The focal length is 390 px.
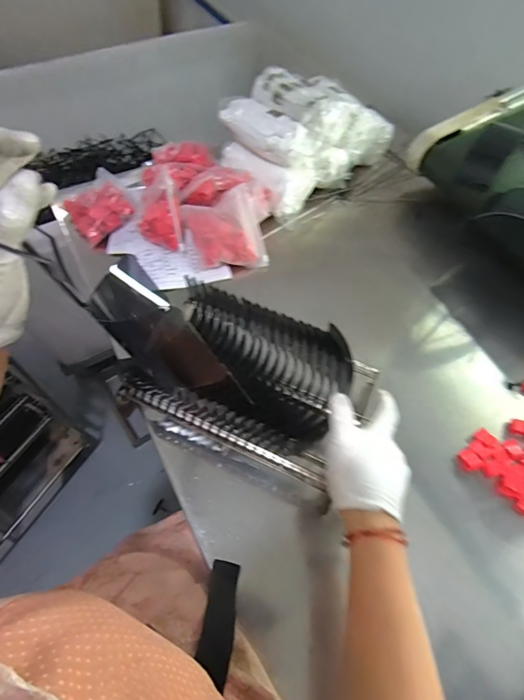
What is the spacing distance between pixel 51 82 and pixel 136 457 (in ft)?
4.154

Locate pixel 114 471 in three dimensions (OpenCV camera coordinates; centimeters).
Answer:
(-49.7, 41.1, 132.4)

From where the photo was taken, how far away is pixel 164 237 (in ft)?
2.320

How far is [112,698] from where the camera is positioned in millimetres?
213

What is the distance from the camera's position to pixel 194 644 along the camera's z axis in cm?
35.7

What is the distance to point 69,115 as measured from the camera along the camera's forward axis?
4.373ft

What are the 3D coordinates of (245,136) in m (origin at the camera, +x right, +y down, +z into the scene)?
(-0.031, -0.411, 0.758)

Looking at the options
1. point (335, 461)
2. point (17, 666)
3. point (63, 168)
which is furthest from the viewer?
point (63, 168)

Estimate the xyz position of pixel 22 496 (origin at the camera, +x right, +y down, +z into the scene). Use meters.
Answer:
(-0.741, 0.455, 1.216)

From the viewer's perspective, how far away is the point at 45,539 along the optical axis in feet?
3.983

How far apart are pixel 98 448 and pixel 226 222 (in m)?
0.988

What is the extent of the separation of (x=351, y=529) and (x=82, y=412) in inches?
53.89

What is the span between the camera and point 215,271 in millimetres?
709

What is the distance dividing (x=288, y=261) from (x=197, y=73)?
1.215 metres

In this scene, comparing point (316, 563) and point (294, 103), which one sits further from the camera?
point (294, 103)

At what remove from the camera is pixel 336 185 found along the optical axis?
0.840 meters

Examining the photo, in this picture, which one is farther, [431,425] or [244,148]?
[431,425]

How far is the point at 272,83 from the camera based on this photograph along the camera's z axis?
2.483 feet

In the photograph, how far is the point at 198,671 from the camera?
275 millimetres

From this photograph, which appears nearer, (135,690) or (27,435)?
(135,690)

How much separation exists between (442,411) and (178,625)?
4.279 ft

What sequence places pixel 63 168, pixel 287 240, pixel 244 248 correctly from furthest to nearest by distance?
pixel 63 168
pixel 287 240
pixel 244 248

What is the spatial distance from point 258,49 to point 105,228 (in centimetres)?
127.4
